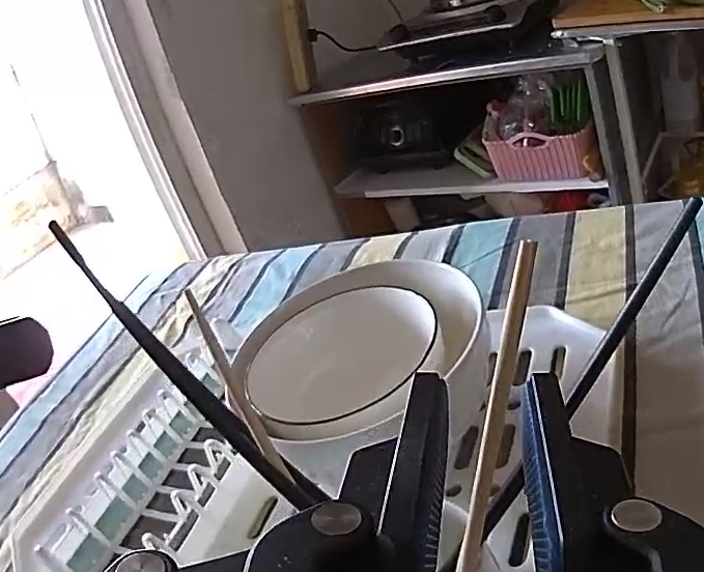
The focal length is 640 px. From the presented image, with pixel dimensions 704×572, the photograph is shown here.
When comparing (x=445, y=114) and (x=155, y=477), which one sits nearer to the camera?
(x=155, y=477)

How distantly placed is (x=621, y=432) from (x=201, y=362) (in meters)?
0.346

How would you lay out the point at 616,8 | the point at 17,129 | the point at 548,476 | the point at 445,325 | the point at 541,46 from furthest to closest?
the point at 17,129 > the point at 541,46 > the point at 616,8 > the point at 445,325 > the point at 548,476

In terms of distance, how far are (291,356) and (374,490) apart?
295mm

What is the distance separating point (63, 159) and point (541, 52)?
122.31 inches

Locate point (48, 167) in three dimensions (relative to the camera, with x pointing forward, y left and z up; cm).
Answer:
(354.5, 188.5, 66.8)

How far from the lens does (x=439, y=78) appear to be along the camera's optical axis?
117.0cm

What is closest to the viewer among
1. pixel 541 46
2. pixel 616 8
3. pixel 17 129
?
pixel 616 8

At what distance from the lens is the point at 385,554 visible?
78 millimetres

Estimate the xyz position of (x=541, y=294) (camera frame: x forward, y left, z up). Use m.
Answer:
(0.452, -0.138, -0.007)

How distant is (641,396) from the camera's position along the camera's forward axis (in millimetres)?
338

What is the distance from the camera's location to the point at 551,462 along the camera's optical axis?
9.0cm

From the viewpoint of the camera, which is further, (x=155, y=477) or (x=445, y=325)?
(x=155, y=477)

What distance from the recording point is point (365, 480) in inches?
3.78

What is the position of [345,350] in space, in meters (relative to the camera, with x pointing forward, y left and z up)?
(0.385, 0.004, -0.039)

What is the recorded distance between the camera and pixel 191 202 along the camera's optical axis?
1369mm

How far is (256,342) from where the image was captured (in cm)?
39.4

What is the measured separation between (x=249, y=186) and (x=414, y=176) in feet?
1.244

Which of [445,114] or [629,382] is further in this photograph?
[445,114]

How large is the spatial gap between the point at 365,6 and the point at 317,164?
460 mm

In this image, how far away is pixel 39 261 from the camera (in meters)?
3.465

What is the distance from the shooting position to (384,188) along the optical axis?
4.870 feet
